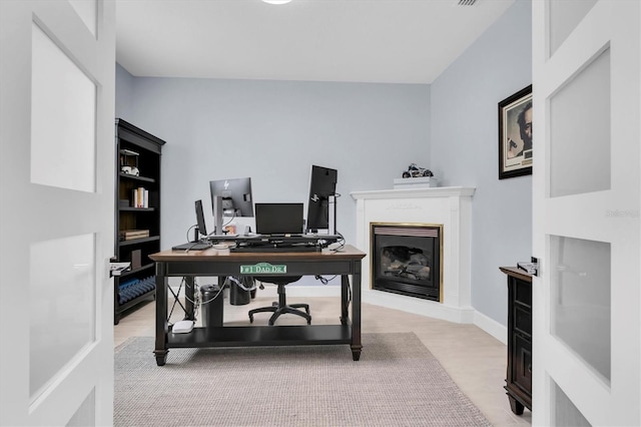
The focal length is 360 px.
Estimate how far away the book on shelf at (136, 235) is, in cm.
373.8
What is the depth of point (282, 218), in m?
2.68
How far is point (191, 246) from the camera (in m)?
2.77
